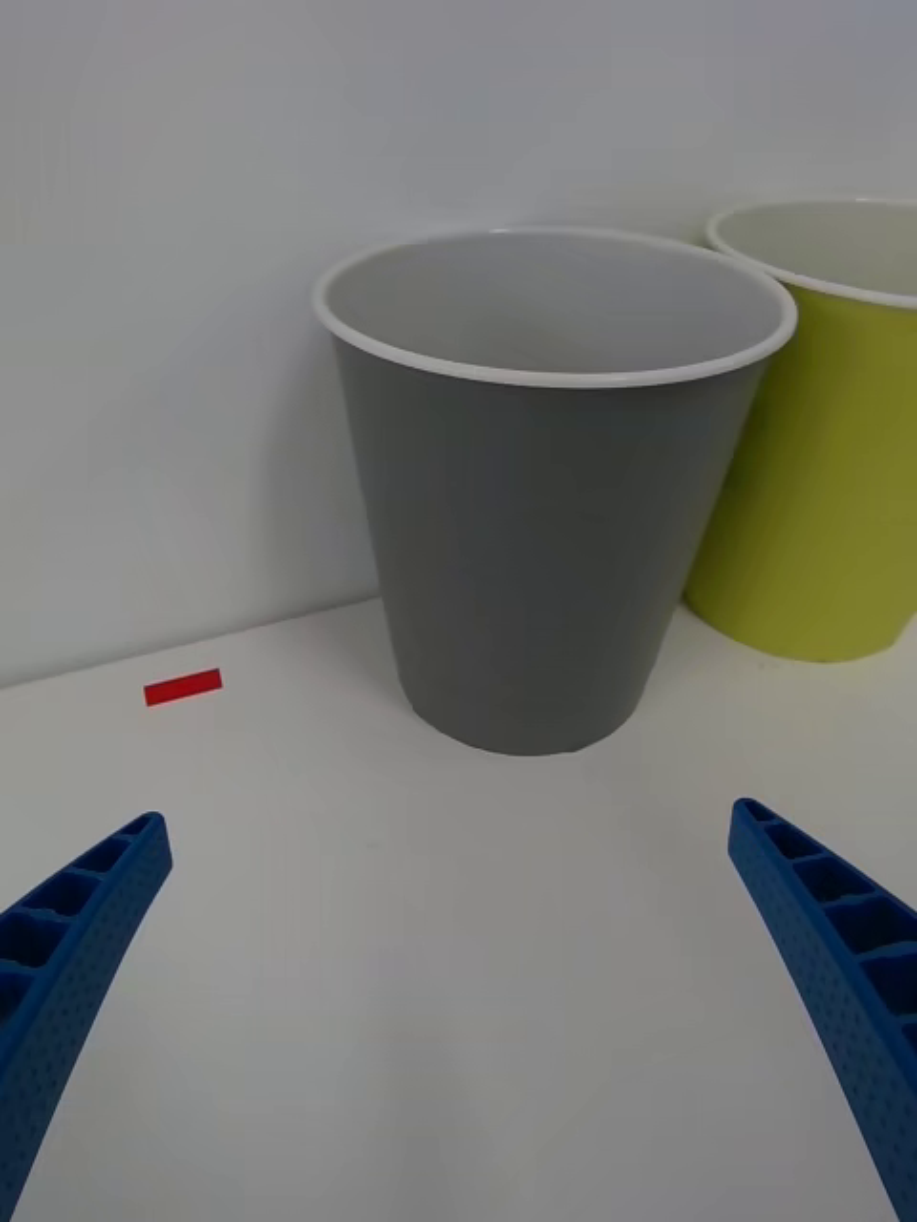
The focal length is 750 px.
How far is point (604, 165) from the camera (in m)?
0.408
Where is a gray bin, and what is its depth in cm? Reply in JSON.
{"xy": [539, 468], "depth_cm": 28.3}
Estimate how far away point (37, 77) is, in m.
0.302
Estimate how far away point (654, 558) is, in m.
0.335
